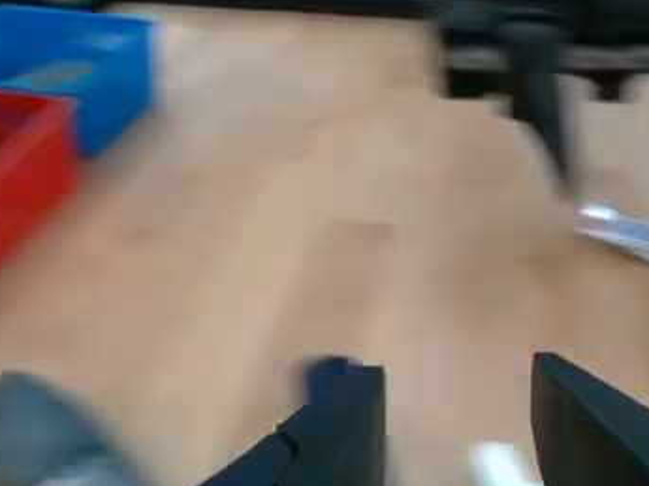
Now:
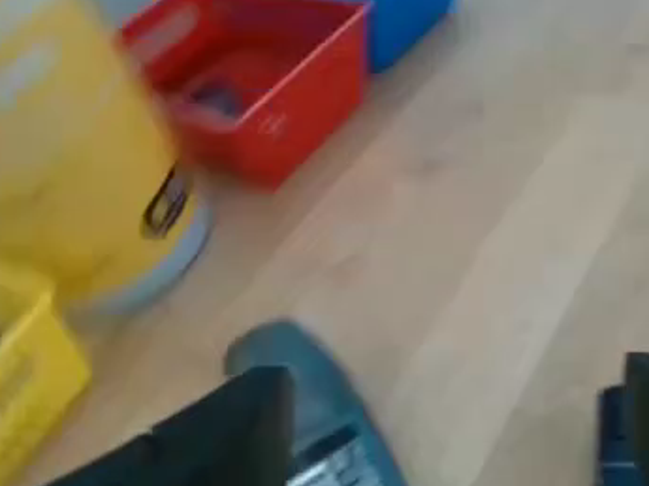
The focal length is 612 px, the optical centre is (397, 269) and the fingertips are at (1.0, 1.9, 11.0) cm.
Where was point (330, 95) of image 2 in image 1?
[39, 182]
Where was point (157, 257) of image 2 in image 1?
out of view
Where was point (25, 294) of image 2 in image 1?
out of view
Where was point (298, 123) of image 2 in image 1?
[8, 209]
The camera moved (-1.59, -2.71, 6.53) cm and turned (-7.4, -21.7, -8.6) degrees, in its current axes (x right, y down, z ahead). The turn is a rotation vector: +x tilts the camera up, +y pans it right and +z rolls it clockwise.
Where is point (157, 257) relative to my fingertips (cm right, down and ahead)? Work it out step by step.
Same point in image 1: out of view, so can't triangulate
Depth ~ 28.6 cm
Right of the camera = (x - centre x) * depth / focal length = (157 - 397) * 28.6 / 612 = -11.2 cm
Down from the camera = (y - centre y) * depth / focal length = (257 - 269) * 28.6 / 612 = -0.6 cm
From the fingertips = (right, down, depth) - fingertips = (-11.2, -0.6, 28.6) - (1.0, 1.9, 11.0) = (-12.2, -2.5, 17.6) cm
Would the fingertips close on that exact spot? no
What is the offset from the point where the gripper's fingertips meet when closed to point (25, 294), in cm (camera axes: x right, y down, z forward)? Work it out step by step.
Same point in image 1: out of view, so can't triangulate
Depth ~ 23.6 cm
Right of the camera ~ -14.5 cm
Down from the camera ~ 1.0 cm
From the fingertips = (right, down, depth) - fingertips = (-14.5, 1.0, 23.6) - (1.0, 1.9, 11.0) = (-15.5, -0.9, 12.6) cm
Would the fingertips close on that exact spot? no
